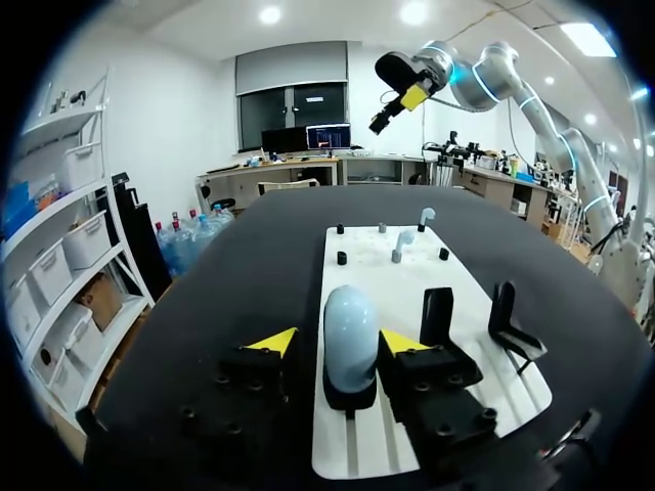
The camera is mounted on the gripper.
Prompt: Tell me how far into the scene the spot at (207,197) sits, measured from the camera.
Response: about 79.0in

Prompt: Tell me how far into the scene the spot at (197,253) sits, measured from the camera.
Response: about 54.2in

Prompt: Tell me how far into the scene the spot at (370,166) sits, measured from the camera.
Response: about 102.4in

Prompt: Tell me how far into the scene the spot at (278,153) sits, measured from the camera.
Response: about 94.8in

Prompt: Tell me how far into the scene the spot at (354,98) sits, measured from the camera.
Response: about 91.8in

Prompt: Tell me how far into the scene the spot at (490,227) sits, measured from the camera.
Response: about 13.3in

